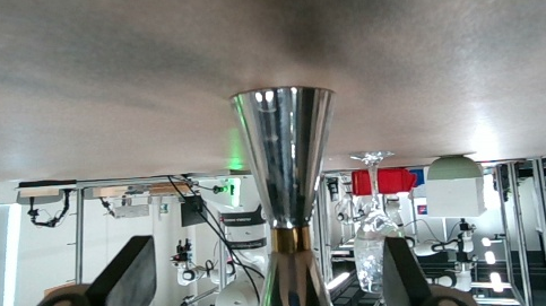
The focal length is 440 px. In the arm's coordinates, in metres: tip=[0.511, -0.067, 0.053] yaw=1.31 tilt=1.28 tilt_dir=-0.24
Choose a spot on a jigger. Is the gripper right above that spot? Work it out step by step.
Jigger: at (283, 154)
Going straight down, the gripper lands at: (267, 241)
Offset right in the picture ≈ 0.009 m
Offset up in the picture ≈ 0.014 m
Picture right, in the arm's axes = (cos(yaw), sin(yaw)) = (cos(1.31), sin(1.31)) = (0.258, 0.966)
Picture up, in the arm's axes = (-sin(yaw), cos(yaw)) = (-0.966, 0.258)
Move = offset right × picture right + offset up × picture up = 0.009 × (0.258, 0.966) + 0.014 × (-0.966, 0.258) = (-0.011, 0.012) m
Target = tip + move = (0.511, -0.067) + (-0.011, 0.012) = (0.500, -0.055) m
Length of the move = √((-0.011)² + 0.012²) = 0.016 m
Lined up (within 0.02 m)? 0.016 < 0.02, so yes
